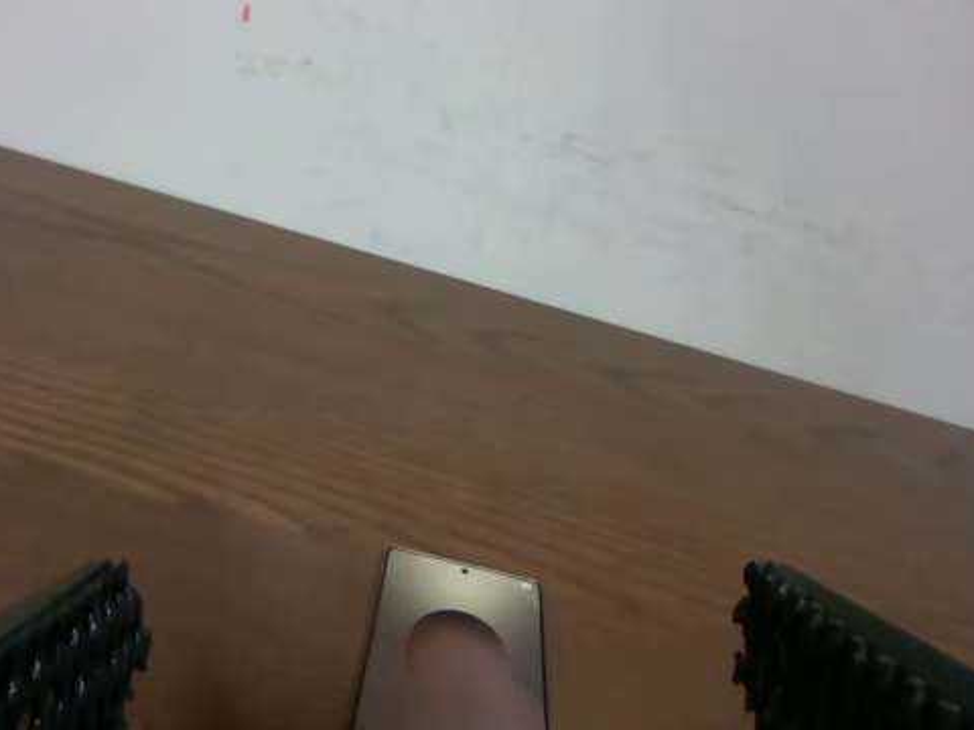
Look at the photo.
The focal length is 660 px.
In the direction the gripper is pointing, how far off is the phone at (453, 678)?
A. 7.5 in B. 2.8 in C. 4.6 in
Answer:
C. 4.6 in
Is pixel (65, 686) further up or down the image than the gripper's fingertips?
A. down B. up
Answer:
A. down
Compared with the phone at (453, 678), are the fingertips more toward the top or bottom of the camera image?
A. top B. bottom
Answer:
A. top
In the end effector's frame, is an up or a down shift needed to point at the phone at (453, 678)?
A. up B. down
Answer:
B. down
